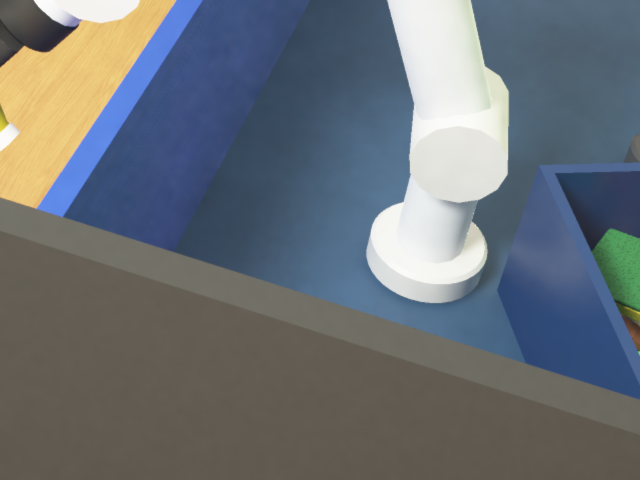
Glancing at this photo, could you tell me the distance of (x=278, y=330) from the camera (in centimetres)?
64.6

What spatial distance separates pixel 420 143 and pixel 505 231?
259 millimetres

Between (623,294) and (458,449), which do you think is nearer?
(458,449)

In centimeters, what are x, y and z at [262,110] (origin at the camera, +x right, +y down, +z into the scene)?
(-6.4, -14.5, 164.3)

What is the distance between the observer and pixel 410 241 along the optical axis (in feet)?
4.749

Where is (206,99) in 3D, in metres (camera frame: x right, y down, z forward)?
(-0.108, -0.134, 1.395)

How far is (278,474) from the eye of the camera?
71.1cm

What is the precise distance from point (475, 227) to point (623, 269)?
0.192 m

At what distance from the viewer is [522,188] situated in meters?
1.613

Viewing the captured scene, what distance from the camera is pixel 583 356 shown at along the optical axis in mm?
1294

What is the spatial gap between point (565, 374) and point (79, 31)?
78.81 inches

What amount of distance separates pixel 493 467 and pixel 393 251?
799 mm

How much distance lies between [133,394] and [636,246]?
0.774m

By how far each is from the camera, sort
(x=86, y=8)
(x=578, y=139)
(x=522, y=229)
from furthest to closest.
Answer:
1. (x=578, y=139)
2. (x=522, y=229)
3. (x=86, y=8)

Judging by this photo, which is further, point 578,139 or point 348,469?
point 578,139

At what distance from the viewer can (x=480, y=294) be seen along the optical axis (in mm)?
1483

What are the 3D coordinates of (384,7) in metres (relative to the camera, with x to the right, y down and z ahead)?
(0.080, -0.290, 1.825)

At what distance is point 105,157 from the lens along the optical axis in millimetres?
1104

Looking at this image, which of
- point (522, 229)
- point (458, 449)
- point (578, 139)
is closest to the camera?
point (458, 449)

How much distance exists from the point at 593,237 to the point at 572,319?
0.157 metres

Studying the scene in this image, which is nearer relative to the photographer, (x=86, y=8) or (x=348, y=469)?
(x=348, y=469)

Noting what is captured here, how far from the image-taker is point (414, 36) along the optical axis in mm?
1277

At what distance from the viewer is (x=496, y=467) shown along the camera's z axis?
2.177 ft
